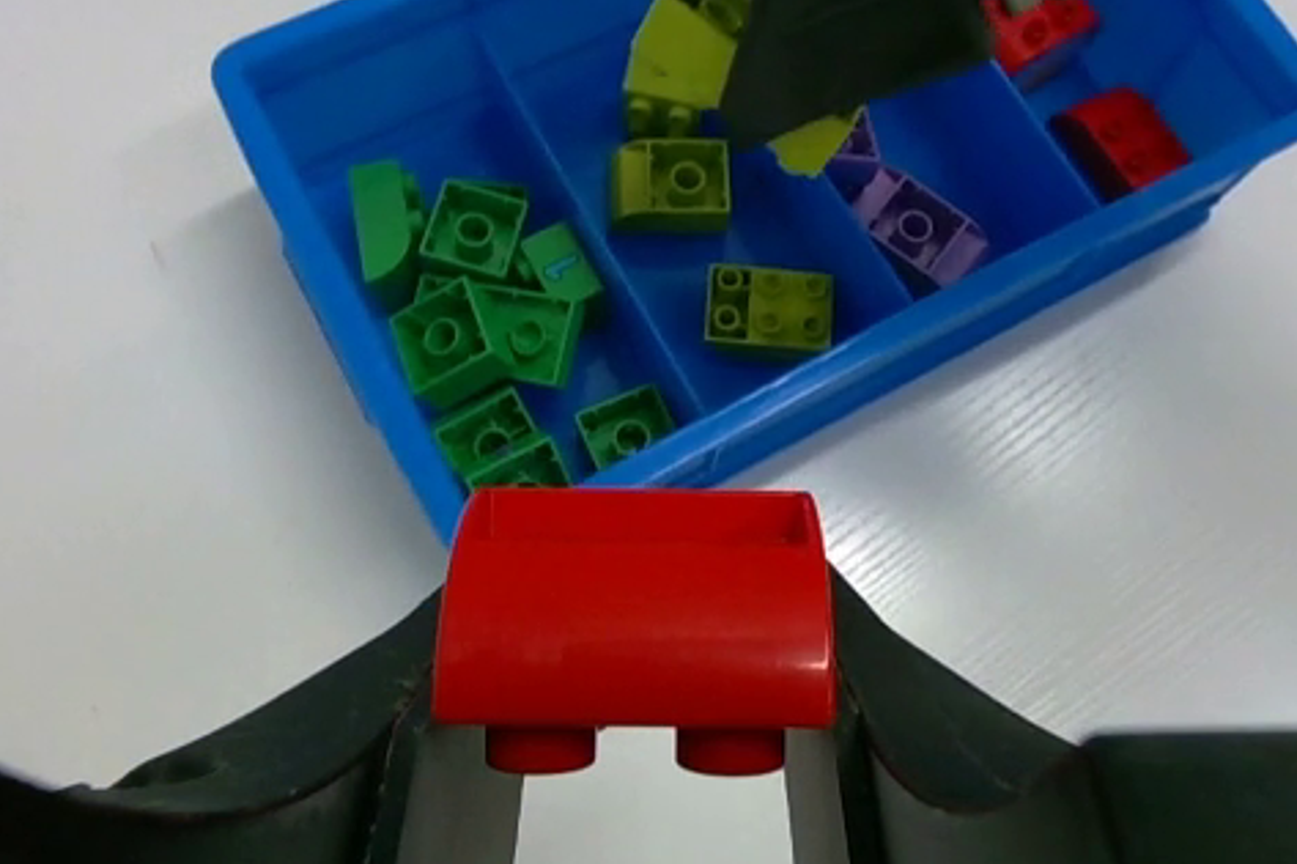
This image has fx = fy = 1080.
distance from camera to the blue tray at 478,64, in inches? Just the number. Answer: 16
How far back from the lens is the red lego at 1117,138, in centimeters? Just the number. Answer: 44
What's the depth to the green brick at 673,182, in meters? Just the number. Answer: 0.41
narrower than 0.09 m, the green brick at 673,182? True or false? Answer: True
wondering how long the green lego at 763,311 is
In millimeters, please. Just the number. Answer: 46
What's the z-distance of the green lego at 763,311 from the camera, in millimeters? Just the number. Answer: 400
